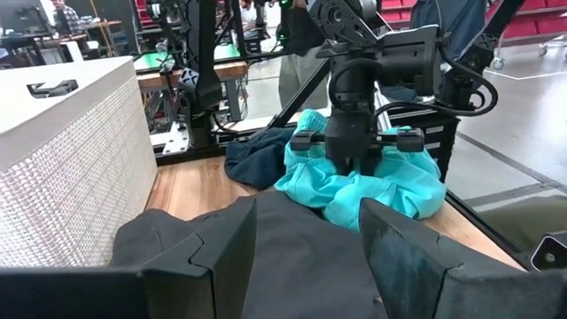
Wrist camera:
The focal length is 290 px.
Input: distance point (232,258) and point (462,156)
Measure in inches. Use a full sentence.
Output: Going straight from point (232,258) to point (462,156) covers 108.7 inches.
Input: what is distance of point (462,156) to the camera
Measure in inches. Use a full sentence.
Output: Point (462,156) sits 94.1 inches from the camera.
Input: Tell me how much more distant point (172,237) is than point (232,258). Measure in inches. Use a full sentence.
Output: The extra depth of point (172,237) over point (232,258) is 10.2 inches.
